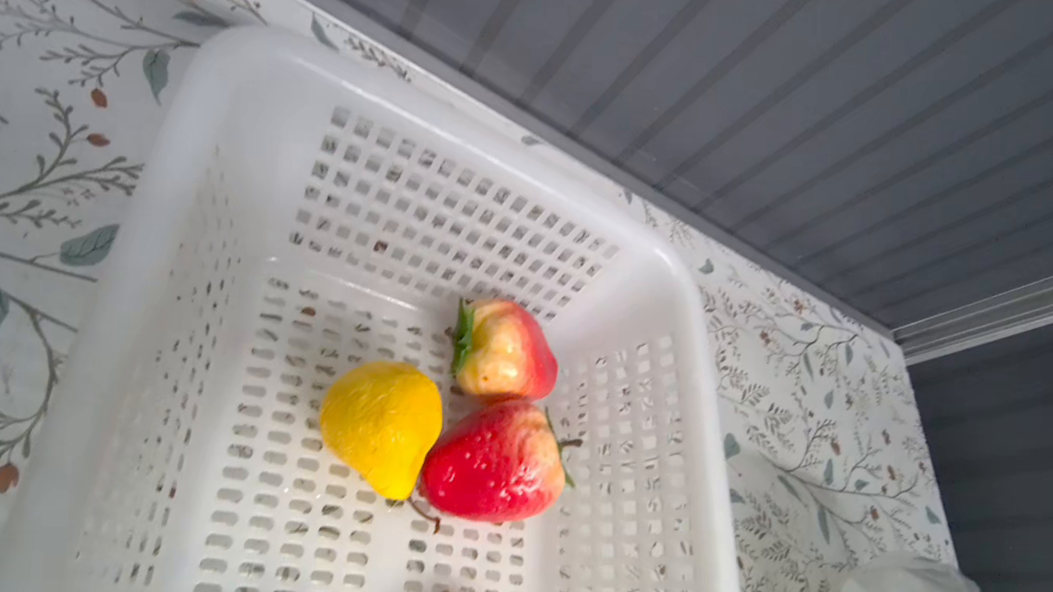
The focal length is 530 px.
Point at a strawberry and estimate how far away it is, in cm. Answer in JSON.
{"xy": [501, 362], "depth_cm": 28.1}
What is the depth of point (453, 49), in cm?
42.4
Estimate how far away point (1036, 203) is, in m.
0.513
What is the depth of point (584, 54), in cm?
42.0
